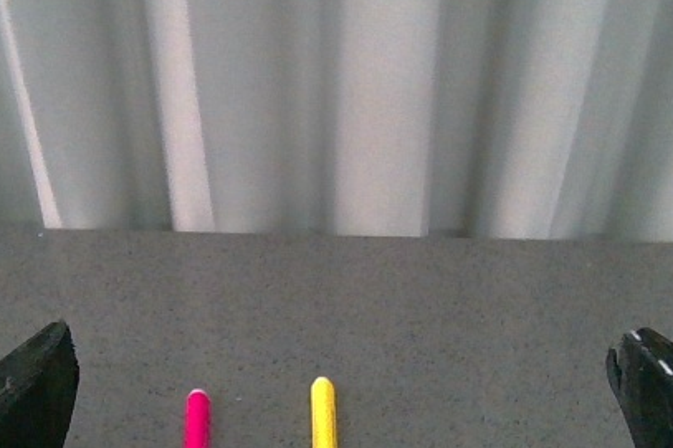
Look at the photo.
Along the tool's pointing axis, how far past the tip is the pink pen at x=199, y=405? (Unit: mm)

roughly 242 mm

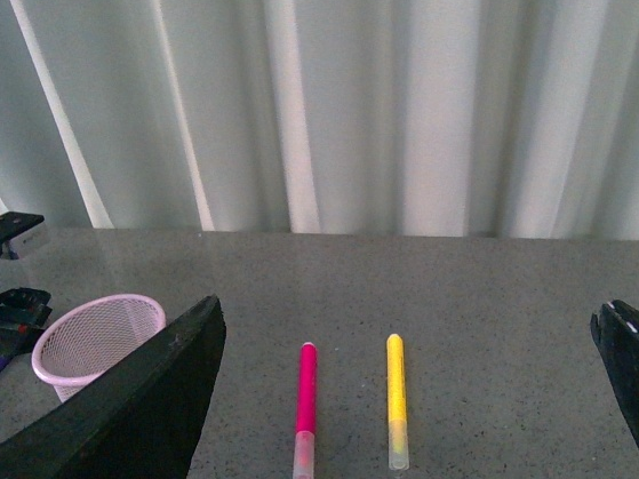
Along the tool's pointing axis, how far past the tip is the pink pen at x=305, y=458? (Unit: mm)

roughly 131 mm

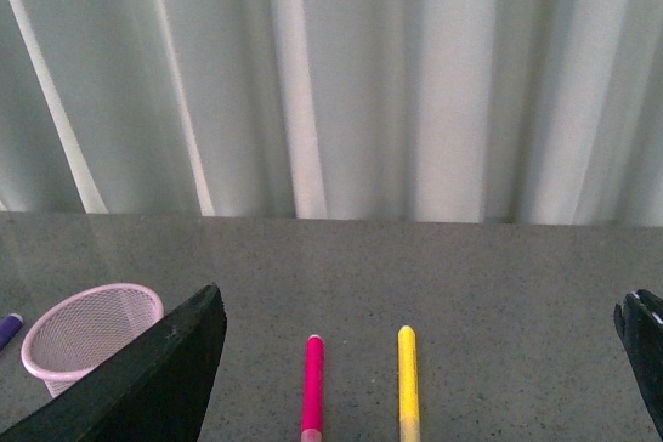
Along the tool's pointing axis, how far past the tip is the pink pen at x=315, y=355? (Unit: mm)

roughly 230 mm

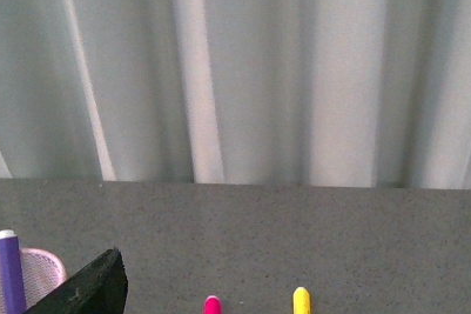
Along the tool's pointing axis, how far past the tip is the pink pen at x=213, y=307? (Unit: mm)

roughly 242 mm

